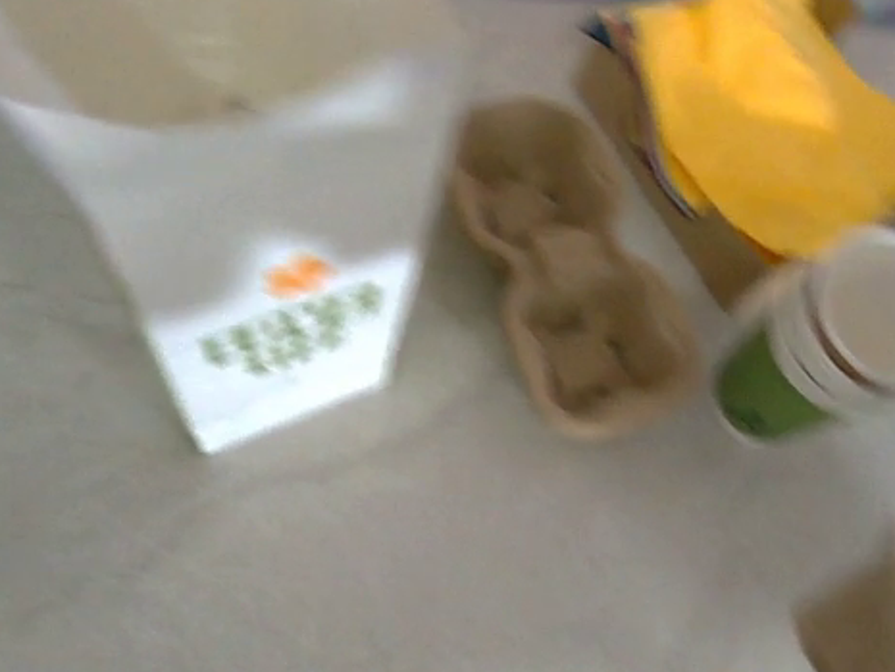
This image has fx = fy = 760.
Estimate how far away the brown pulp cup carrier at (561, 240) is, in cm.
46.5
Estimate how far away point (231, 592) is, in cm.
39.7
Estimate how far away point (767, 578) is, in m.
0.474
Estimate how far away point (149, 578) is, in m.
0.389
